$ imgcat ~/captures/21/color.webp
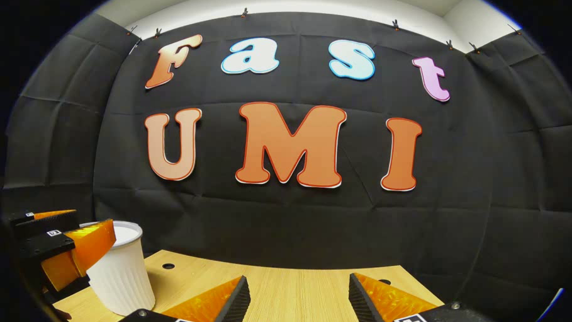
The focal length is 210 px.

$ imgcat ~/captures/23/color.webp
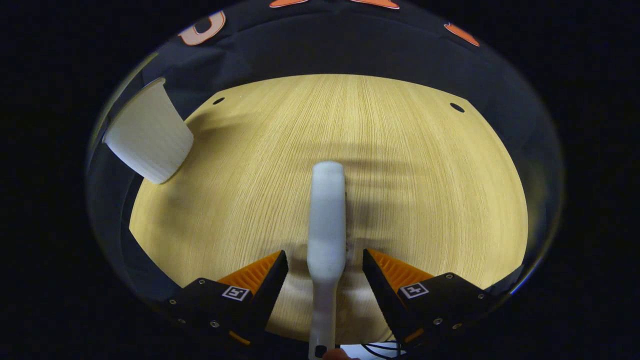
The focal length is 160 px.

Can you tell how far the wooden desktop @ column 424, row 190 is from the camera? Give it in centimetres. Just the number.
17.0
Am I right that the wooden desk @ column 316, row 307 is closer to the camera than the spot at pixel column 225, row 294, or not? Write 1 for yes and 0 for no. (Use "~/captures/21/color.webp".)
0
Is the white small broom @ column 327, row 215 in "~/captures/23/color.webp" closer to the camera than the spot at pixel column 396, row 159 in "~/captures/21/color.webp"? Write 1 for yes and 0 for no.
1
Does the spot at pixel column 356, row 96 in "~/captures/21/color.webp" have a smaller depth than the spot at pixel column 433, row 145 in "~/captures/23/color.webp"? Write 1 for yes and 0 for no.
0
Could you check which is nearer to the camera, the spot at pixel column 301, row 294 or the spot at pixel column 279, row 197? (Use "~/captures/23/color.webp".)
spot at pixel column 301, row 294
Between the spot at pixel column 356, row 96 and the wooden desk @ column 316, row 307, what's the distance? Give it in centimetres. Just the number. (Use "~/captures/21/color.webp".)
67.3
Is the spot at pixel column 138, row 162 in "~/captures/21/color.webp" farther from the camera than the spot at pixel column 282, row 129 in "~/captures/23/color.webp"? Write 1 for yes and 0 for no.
1
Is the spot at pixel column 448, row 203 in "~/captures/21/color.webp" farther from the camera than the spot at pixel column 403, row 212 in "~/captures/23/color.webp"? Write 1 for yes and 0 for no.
1
